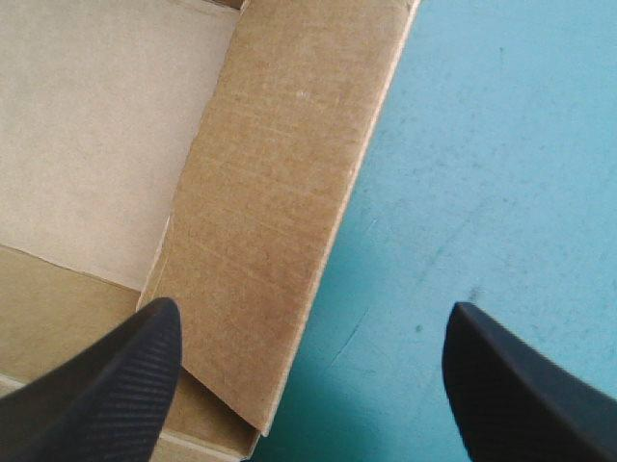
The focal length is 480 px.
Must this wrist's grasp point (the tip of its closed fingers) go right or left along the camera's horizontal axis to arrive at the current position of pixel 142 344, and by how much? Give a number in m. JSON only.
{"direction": "left", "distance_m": 0.034}

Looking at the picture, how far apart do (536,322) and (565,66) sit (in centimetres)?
15.1

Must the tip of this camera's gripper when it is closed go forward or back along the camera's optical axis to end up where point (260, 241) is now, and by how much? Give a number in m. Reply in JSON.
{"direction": "forward", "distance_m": 0.060}

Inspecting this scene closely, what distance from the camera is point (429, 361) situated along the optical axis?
281 millimetres

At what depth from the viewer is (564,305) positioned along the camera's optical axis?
0.280 meters

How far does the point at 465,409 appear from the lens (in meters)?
0.107

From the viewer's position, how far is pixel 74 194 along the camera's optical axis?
0.927ft

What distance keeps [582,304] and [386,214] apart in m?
0.125

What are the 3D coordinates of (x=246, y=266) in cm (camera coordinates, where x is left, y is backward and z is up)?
(2.4, -18.4, -2.2)

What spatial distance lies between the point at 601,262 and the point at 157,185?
0.864ft

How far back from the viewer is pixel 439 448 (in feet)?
0.921

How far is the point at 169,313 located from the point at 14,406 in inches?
1.64

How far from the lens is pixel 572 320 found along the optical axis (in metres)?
0.280

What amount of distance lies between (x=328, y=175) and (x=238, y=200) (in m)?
0.049

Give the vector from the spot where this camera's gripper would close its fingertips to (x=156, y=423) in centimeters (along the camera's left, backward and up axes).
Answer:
(3.5, 1.5, -1.6)

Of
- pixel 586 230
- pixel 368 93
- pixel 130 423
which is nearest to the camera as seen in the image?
pixel 130 423

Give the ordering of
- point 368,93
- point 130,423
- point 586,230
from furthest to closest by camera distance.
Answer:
point 586,230
point 368,93
point 130,423

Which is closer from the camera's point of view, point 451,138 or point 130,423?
point 130,423

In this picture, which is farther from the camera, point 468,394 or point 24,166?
point 24,166

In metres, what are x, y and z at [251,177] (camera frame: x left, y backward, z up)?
(0.023, -0.197, 0.013)

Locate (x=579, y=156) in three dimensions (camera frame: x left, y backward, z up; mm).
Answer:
(-159, -280, 31)

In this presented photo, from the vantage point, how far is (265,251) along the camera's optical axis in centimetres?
17.9

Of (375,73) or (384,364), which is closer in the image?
(375,73)

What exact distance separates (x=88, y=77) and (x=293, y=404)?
0.227 m

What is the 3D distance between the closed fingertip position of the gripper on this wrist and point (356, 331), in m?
0.167

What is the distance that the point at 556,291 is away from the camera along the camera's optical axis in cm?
28.0

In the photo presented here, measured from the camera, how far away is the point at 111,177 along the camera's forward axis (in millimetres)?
282
